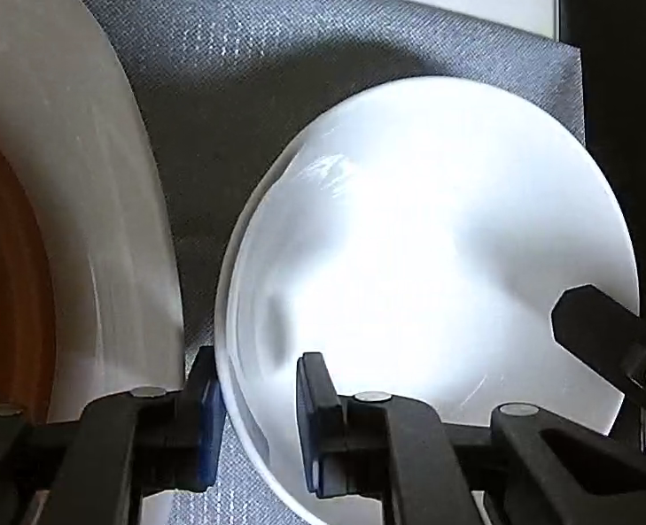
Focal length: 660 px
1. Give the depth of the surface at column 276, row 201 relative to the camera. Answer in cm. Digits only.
15.9
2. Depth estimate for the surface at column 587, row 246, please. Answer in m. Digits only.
0.188
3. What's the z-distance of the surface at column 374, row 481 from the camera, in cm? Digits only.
10.8
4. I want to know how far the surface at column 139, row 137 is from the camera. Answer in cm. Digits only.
16.6
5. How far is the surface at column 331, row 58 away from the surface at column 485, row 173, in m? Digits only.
0.067
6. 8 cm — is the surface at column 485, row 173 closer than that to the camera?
no
